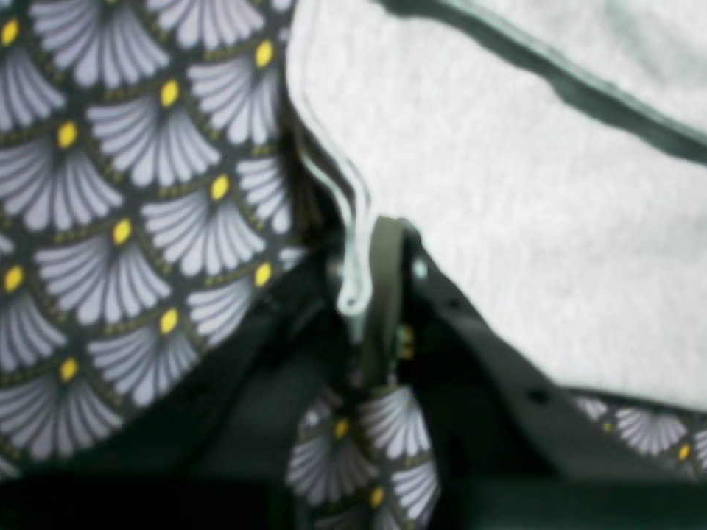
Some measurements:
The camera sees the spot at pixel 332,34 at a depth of 11.2 cm.
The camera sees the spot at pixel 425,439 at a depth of 12.7 cm.
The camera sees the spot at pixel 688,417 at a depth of 13.4 cm.
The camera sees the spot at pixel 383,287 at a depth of 10.4 cm.
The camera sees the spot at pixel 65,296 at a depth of 10.8 cm.
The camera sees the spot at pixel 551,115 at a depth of 12.3 cm.
